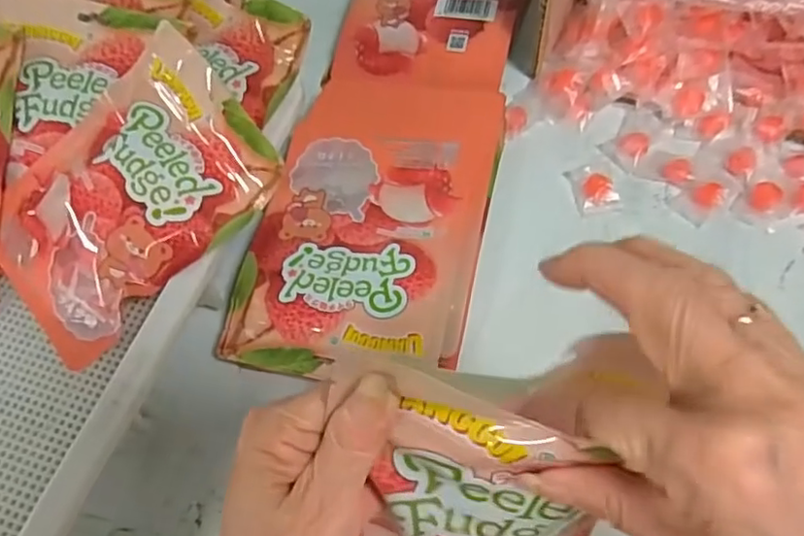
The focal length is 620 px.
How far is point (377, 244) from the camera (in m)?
0.47
